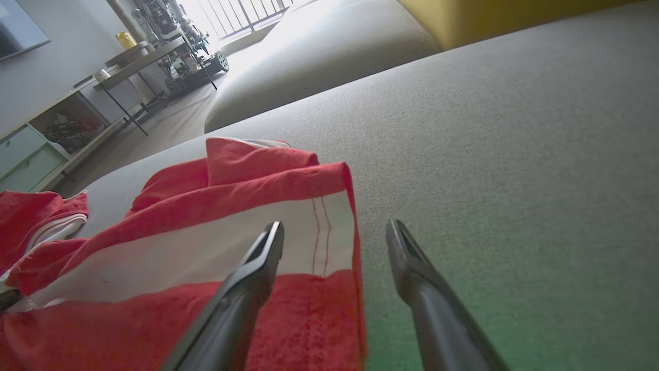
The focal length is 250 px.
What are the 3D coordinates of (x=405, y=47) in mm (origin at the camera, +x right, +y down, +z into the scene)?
(147, -262, 486)

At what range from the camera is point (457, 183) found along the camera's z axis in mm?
156

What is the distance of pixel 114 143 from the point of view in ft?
7.30

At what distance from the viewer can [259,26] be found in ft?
10.01

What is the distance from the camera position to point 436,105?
0.731 feet

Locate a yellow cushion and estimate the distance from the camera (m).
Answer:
[488,21], 0.381 m

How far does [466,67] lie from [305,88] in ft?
1.15

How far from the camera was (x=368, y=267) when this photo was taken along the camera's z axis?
137 mm

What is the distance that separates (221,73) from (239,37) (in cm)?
79.9

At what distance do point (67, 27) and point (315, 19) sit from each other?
2.77 m

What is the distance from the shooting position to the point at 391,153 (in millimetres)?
197

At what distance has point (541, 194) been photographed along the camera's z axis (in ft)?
0.43

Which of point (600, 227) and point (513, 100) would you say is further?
point (513, 100)

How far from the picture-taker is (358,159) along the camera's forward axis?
0.677ft

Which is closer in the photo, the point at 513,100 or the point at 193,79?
the point at 513,100

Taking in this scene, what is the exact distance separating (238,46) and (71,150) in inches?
81.96

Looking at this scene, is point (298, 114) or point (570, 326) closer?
point (570, 326)

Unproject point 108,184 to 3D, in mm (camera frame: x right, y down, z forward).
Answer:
(-374, 0, 423)
